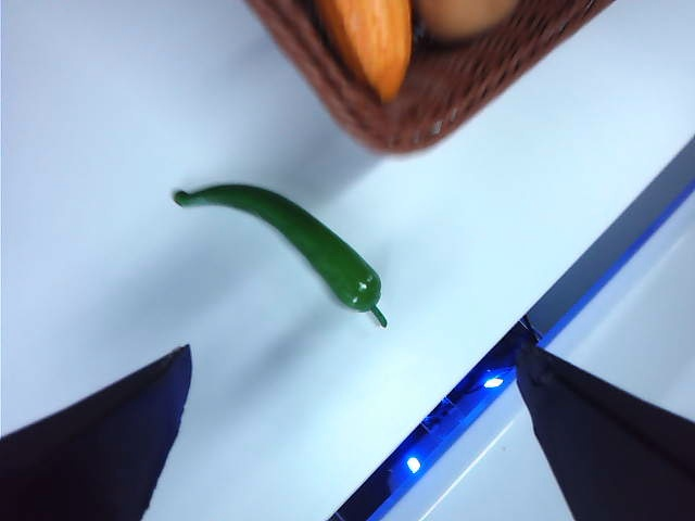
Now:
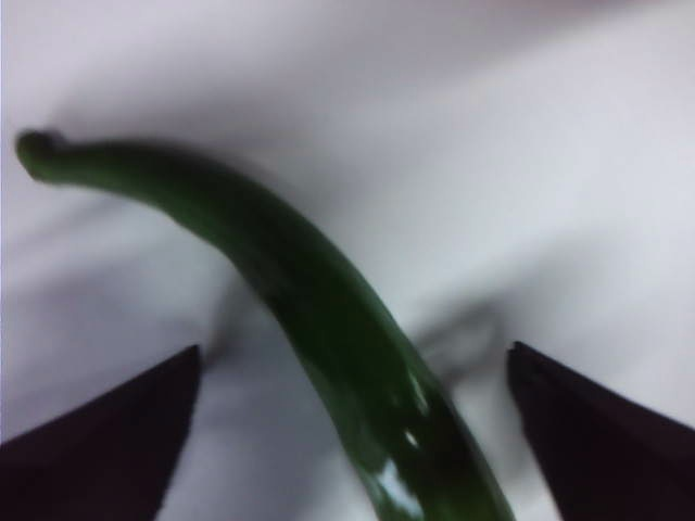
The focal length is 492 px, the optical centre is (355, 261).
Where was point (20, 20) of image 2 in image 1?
[148, 145]
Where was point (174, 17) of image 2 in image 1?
[210, 131]
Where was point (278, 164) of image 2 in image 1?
[264, 176]
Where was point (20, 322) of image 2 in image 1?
[177, 261]
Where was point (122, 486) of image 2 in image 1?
on the gripper
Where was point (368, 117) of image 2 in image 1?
[295, 150]
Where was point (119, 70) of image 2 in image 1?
[193, 156]
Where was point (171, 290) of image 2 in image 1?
[233, 235]
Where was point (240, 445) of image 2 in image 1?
[276, 289]
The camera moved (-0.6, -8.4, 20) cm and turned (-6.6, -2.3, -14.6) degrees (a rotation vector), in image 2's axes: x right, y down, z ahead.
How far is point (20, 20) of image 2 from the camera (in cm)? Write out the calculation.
Same point in image 1: (148, 145)
Lens distortion: small
With the camera's turn undone = (148, 145) rotated by (6.6, 2.3, 14.6) degrees = (207, 38)
Parallax in x = 207 - 20 = 187 px
Pixels from centre = 207 - 355 = -148 px
Depth = (focal length × move right - pixels from centre × move ahead) / parallax = (492 × (-0.6) - (-148) × 20) / 187 = (-295.2 - (-2960)) / 187 = 2664.8 / 187 = 14.3 cm
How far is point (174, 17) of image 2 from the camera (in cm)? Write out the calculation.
Same point in image 1: (210, 131)
Lens distortion: small
With the camera's turn undone = (210, 131) rotated by (6.6, 2.3, 14.6) degrees = (271, 39)
Parallax in x = 271 - 174 = 97 px
Pixels from centre = 271 - 355 = -84 px
Depth = (focal length × move right - pixels from centre × move ahead) / parallax = (492 × (-0.6) - (-84) × 20) / 97 = (-295.2 - (-1680)) / 97 = 1384.8 / 97 = 14.3 cm
